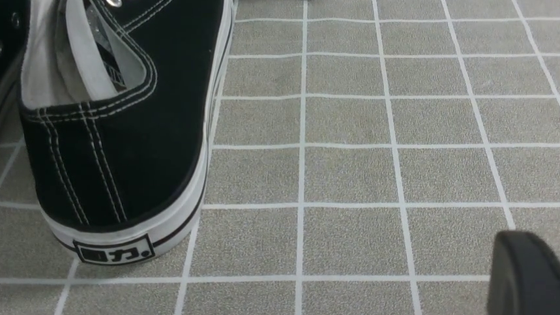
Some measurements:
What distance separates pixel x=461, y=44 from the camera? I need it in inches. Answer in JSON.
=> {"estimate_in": 14.2}
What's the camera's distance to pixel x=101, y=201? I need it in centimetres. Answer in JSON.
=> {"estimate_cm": 22.8}
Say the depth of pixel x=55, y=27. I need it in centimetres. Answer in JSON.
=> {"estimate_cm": 27.6}
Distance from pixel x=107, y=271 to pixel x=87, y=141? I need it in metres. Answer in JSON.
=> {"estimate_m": 0.071}
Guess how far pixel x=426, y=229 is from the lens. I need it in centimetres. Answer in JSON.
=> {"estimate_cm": 26.3}
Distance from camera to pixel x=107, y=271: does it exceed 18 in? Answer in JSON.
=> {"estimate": false}
